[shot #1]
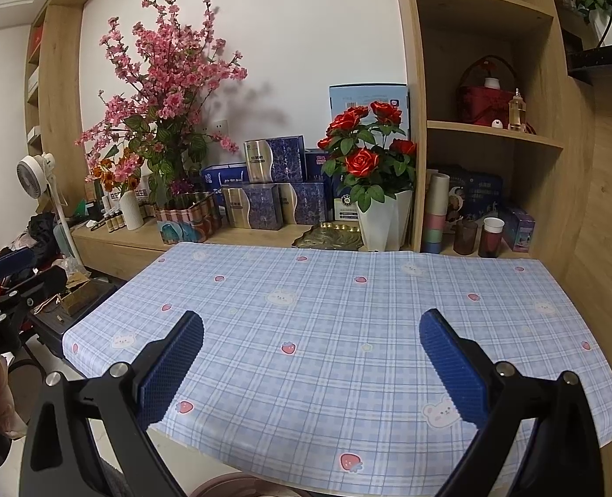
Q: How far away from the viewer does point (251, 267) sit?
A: Somewhere near 71.4 cm.
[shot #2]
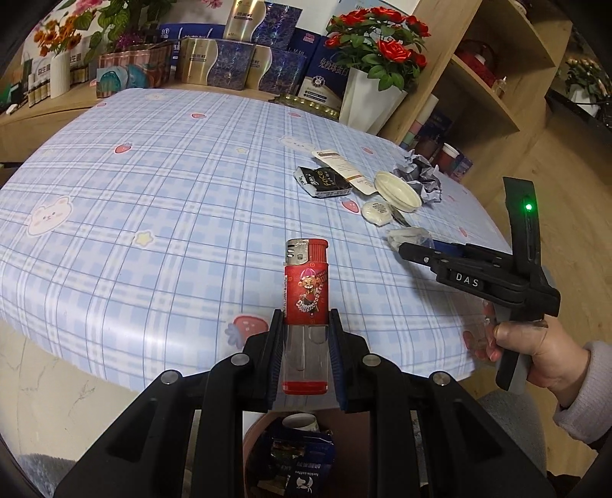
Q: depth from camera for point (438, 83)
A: I'd say 66.7 cm.
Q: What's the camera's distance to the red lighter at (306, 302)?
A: The red lighter at (306, 302) sits about 11.7 cm away.
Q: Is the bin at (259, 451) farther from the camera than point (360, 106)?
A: no
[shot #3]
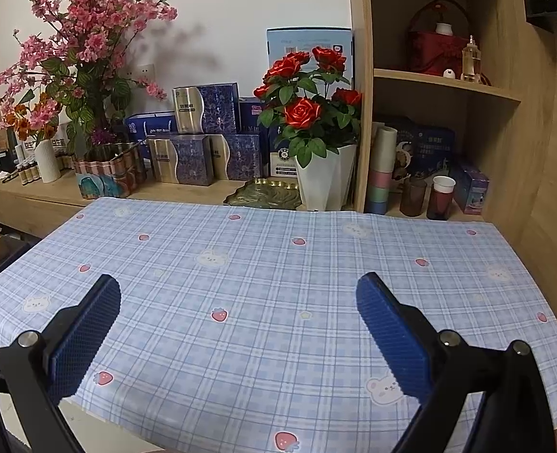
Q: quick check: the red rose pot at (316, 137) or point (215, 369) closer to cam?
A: point (215, 369)
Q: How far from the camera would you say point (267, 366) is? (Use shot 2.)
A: 7.9 cm, roughly.
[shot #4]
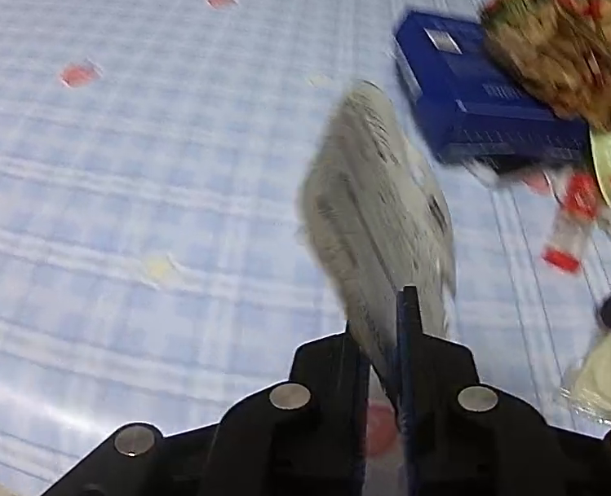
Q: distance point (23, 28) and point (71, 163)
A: Roughly 18.9 cm.
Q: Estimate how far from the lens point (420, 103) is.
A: It's about 29.7 cm away.
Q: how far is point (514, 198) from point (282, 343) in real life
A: It comes to 17.6 cm.
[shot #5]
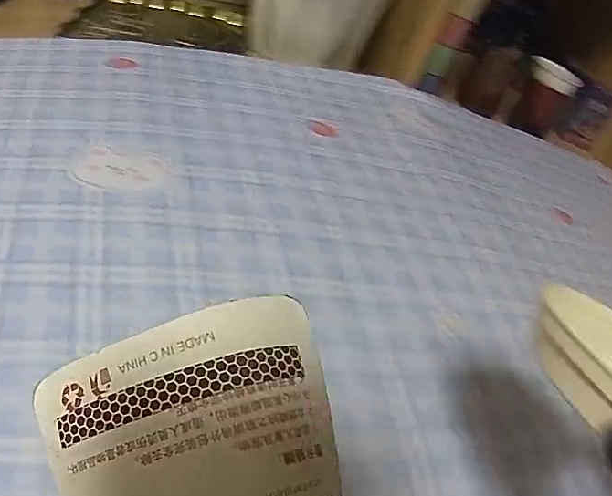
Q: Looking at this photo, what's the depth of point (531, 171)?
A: It's 60.0 cm away.
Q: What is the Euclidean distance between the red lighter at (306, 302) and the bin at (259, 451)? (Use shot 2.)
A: Just about 40.1 cm.
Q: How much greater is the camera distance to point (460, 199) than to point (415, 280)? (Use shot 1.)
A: It's 18.3 cm deeper.
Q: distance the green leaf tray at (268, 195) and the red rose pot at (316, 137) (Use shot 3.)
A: Looks like 29.6 cm.
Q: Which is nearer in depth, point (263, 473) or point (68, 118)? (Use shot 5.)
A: Point (263, 473) is the nearer one.
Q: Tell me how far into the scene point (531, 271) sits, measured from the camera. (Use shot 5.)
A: It's 43.2 cm away.
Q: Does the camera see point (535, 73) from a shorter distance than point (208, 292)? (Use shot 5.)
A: no
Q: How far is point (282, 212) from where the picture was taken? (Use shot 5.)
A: It's roughly 36.6 cm from the lens.
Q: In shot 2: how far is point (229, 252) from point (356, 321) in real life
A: 12.2 cm or so.
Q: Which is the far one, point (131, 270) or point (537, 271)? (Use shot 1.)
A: Point (131, 270) is further away.
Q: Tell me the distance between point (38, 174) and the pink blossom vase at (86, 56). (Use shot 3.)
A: ~70.8 cm
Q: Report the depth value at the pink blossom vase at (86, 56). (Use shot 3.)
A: It's roughly 73.3 cm from the lens.
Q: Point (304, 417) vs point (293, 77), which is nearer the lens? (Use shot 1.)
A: Pretty sure it's point (304, 417).
